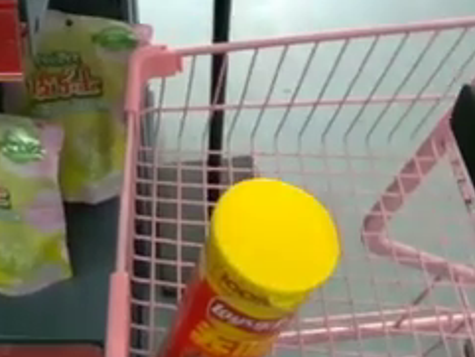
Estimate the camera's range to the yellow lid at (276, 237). 345 millimeters
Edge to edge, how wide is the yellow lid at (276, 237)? 67 millimeters
